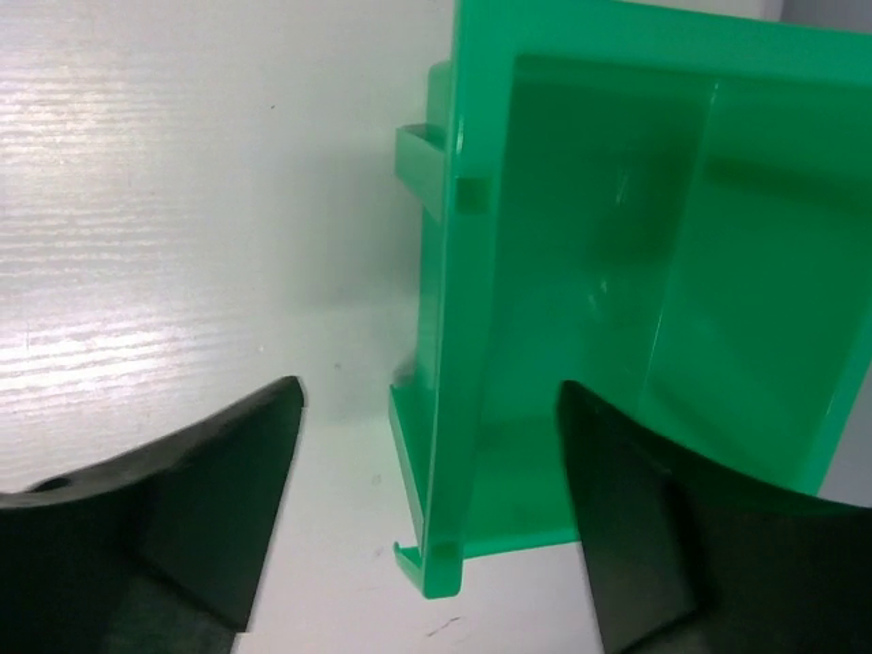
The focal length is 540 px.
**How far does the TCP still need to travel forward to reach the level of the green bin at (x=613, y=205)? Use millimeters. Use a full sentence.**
The approach-axis offset between the TCP and the green bin at (x=613, y=205) is 74 mm.

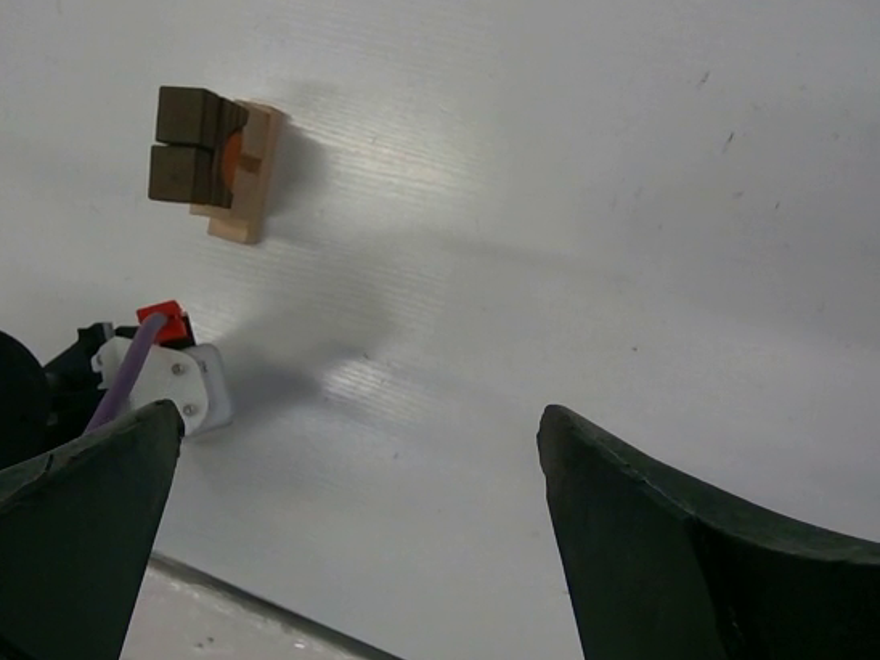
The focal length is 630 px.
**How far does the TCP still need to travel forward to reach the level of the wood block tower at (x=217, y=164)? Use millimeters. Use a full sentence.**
The approach-axis offset between the TCP and the wood block tower at (x=217, y=164) is 220 mm.

